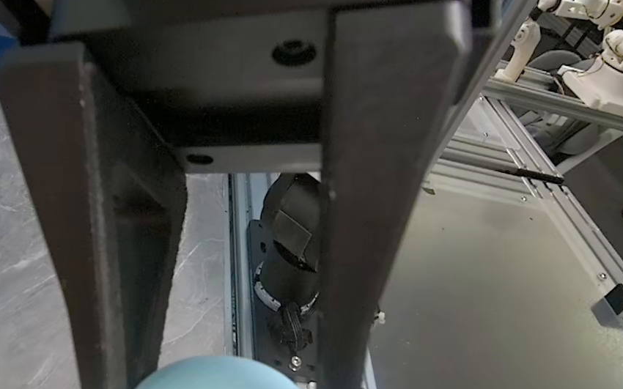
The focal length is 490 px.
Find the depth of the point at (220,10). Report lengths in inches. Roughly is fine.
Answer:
around 3 inches
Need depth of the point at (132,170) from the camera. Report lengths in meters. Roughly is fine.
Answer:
around 0.11 meters
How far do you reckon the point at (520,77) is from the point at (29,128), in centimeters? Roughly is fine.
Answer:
around 125 centimeters
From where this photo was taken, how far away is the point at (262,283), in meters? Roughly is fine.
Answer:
around 0.50 meters
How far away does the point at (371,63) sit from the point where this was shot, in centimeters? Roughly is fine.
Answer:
around 8 centimeters
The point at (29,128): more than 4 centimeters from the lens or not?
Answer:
yes
